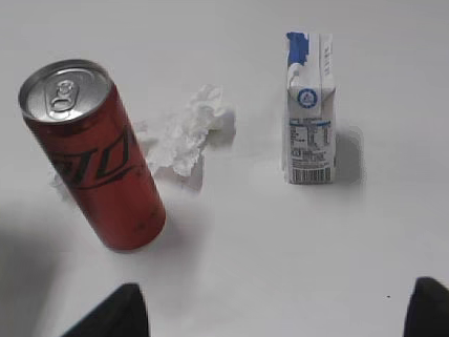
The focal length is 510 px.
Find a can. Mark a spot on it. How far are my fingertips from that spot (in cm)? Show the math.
Where the fingertips would meet: at (279, 324), depth ≈ 12.1 cm
Can: at (73, 111), depth ≈ 29.4 cm
Ahead = object depth − fingertip depth = 29.4 − 12.1 = 17.3 cm
Right of the fingertips ≈ -11.8 cm
Down from the fingertips ≈ -8.5 cm
Distance = √(ahead² + right² + down²) = √(17.3² + (-11.8)² + (-8.5)²) = 22.6 cm
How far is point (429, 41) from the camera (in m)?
0.53
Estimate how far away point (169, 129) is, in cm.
47.0
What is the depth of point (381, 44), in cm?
53.1
